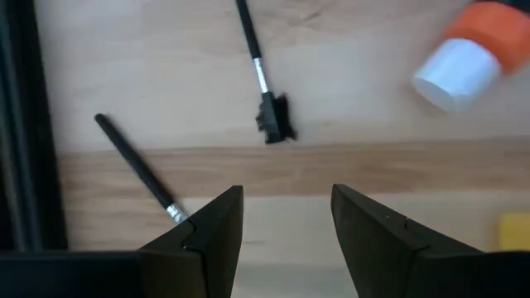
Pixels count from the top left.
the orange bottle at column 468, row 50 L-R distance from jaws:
7.4 centimeters right
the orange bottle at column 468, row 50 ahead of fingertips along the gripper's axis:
2.2 centimeters
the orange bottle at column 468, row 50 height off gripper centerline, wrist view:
5.7 centimeters up
